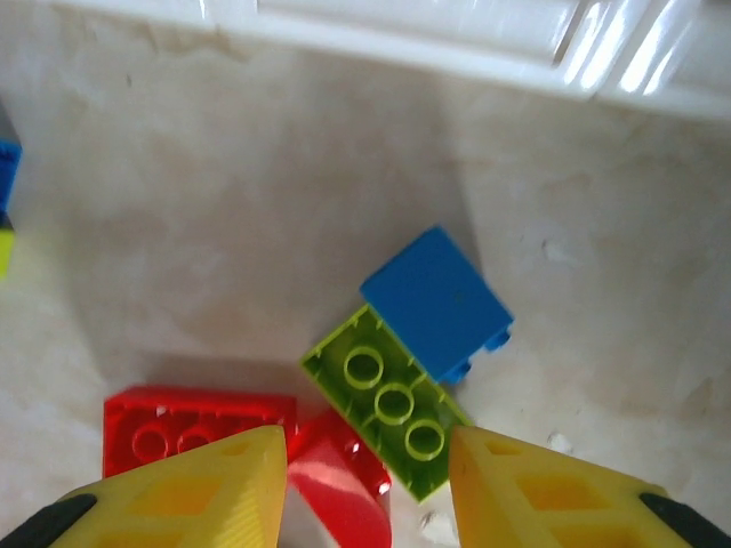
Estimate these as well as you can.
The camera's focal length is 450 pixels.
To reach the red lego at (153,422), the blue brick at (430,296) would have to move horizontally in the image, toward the left.
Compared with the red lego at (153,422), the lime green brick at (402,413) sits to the right in the photo.
